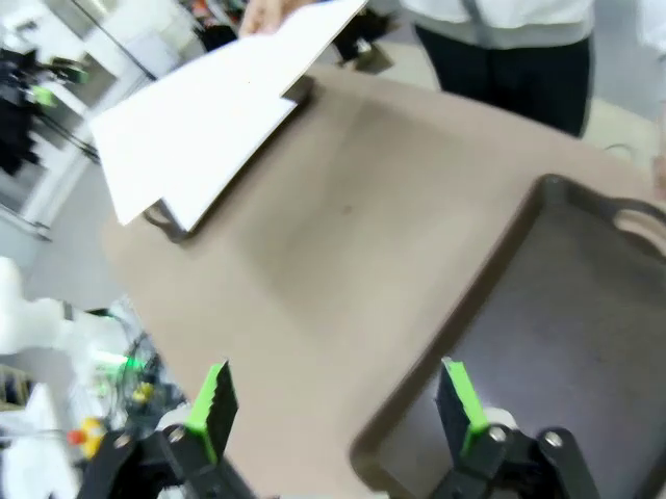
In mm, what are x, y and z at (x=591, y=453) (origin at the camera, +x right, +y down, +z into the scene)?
(239, 174, 250)

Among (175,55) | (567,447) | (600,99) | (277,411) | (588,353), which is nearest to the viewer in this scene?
(567,447)

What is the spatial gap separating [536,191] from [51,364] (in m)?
2.992

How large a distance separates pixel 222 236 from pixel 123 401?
17.12 inches

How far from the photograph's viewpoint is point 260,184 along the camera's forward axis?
0.618 metres

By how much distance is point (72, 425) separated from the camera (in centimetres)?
81.2

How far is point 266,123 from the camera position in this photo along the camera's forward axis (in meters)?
0.622

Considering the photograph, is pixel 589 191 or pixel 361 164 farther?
pixel 361 164

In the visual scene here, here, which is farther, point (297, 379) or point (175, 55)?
point (175, 55)

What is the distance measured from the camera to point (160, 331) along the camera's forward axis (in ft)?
1.906

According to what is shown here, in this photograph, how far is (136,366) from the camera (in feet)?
2.370

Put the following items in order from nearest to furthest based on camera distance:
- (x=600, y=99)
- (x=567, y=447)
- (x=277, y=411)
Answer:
1. (x=567, y=447)
2. (x=277, y=411)
3. (x=600, y=99)

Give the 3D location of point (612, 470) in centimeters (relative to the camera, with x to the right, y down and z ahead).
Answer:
(25.6, 18.8, 23.0)

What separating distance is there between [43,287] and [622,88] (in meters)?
4.673

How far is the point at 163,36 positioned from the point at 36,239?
248.6cm

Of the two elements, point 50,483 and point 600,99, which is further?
point 600,99

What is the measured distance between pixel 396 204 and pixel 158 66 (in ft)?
11.463

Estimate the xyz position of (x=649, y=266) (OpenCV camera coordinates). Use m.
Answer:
(0.320, 0.006, 0.277)

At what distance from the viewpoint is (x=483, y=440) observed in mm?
85

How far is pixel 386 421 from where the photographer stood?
1.211 feet

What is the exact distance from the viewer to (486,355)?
1.153 ft

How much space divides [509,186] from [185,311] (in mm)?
506

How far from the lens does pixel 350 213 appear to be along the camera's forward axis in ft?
1.748
